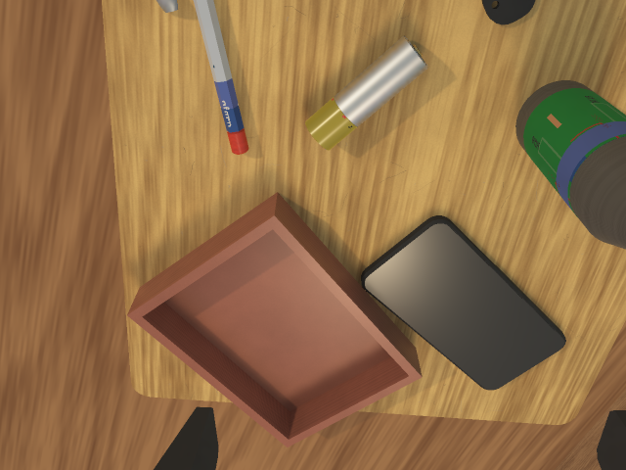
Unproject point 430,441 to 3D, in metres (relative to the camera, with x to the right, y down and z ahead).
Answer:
(0.099, 0.173, 0.469)

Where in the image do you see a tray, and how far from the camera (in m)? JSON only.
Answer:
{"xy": [277, 324], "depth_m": 0.399}

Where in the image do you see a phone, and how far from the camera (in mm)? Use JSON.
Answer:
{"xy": [462, 304], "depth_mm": 382}

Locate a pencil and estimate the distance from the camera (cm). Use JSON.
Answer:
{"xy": [221, 74], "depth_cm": 30.2}

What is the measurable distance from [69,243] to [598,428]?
54.88 inches

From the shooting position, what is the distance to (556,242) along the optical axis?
366 mm

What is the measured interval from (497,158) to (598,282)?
12.6 centimetres

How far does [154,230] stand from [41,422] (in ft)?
0.694

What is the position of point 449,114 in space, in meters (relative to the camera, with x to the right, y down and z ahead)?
(0.078, -0.069, 0.321)

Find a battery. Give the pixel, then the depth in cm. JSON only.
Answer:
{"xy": [367, 93], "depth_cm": 29.5}

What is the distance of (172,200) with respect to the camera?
1.155ft

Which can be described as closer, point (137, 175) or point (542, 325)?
point (137, 175)

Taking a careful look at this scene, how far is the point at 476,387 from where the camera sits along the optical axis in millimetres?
435

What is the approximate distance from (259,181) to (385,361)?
0.550ft

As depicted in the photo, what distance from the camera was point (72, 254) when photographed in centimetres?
37.4

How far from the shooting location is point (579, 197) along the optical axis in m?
0.244

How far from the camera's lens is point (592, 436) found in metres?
1.377

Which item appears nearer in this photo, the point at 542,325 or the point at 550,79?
the point at 550,79

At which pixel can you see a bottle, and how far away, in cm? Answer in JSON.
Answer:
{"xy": [623, 182], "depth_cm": 22.4}

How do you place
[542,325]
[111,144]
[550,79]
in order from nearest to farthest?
[550,79] < [111,144] < [542,325]

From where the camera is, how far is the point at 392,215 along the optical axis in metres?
0.356

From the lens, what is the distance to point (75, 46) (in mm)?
305
